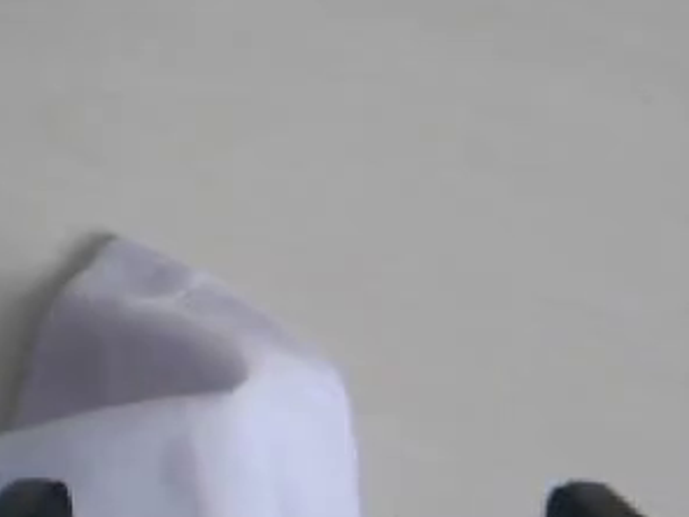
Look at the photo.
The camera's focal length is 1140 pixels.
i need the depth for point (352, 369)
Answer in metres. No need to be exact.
0.21 m from the camera.

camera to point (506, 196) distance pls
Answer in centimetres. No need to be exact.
It's about 23 cm away.

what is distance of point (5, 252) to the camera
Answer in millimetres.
The depth is 204 mm.

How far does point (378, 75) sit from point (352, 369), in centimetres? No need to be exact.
roughly 6 cm

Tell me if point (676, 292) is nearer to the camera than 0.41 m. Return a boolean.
True

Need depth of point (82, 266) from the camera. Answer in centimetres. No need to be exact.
Roughly 21 cm from the viewpoint.

